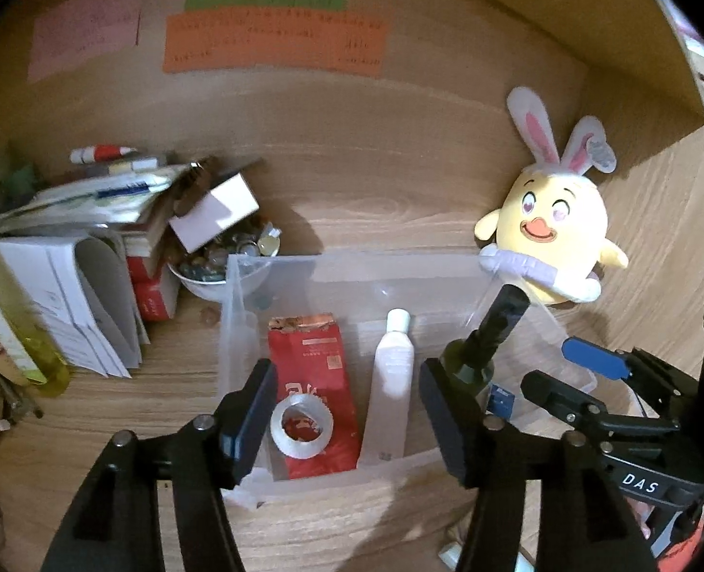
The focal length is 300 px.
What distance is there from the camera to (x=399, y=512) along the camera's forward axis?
0.505 feet

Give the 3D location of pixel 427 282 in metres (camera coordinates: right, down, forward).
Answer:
(0.070, -0.003, 0.271)

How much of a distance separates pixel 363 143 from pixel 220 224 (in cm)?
16.9

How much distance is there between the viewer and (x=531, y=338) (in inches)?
9.35

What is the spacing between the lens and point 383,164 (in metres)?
0.309

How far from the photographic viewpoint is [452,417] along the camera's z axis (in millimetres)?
79

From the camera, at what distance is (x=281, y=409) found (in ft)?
0.546

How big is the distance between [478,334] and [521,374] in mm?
125

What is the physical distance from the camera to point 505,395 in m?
0.224

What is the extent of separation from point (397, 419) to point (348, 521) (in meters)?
0.082

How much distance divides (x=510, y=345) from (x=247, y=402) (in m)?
0.266

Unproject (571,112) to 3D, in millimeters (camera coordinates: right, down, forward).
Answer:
(331, -262, 297)

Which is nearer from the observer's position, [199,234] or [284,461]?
[284,461]

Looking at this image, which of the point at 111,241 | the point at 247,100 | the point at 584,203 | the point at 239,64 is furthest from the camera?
the point at 584,203

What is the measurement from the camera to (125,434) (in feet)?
0.200

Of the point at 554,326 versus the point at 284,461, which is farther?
the point at 554,326

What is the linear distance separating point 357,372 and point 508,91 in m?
0.368

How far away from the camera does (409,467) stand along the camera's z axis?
116 mm

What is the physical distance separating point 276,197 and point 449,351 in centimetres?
22.9

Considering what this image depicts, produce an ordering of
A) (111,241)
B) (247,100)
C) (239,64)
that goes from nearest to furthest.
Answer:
(111,241), (239,64), (247,100)

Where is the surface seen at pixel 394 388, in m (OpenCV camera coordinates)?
(0.033, 0.078, 0.214)

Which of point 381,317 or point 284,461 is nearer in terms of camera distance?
point 284,461

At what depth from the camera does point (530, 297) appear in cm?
23.9
